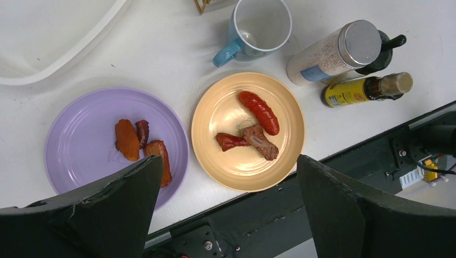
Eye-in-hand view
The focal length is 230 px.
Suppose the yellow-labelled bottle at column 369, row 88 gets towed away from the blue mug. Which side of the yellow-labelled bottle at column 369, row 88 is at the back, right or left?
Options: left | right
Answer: left
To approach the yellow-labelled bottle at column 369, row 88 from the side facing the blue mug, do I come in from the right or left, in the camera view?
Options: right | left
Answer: left
